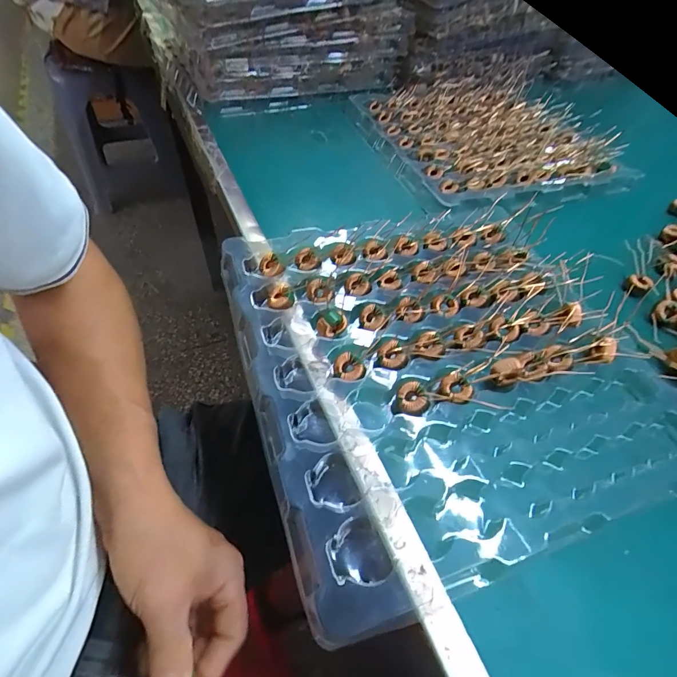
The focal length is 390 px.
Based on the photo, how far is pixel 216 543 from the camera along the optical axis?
0.274m

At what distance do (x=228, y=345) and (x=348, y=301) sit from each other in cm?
91.4

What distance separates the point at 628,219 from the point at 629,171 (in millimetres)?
58

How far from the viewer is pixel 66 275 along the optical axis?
28.8 cm

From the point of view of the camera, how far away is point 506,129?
534 millimetres

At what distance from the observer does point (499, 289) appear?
0.334 m

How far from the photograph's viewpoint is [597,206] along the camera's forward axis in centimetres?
46.9

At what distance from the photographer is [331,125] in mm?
556

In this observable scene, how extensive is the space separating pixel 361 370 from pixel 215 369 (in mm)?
951

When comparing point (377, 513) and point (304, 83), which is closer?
point (377, 513)

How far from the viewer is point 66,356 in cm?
29.5

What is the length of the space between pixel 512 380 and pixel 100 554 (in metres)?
0.313

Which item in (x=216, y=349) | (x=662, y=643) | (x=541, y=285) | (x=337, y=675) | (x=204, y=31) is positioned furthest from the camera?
(x=216, y=349)

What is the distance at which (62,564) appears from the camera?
0.778 ft

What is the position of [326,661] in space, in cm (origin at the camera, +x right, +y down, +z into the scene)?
(-2.1, 58.9, 70.8)

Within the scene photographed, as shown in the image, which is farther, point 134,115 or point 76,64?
point 134,115

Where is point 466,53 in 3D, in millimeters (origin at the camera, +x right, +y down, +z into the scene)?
(211, -472, 643)

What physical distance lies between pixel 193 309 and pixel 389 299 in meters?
1.065

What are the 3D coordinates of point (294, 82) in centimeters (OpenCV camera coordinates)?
(-6.3, -36.4, 55.2)

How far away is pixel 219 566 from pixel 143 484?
0.251 feet

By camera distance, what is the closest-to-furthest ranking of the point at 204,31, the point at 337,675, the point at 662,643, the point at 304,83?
the point at 662,643
the point at 204,31
the point at 304,83
the point at 337,675

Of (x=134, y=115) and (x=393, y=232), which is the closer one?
(x=393, y=232)

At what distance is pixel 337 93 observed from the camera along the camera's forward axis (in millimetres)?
588
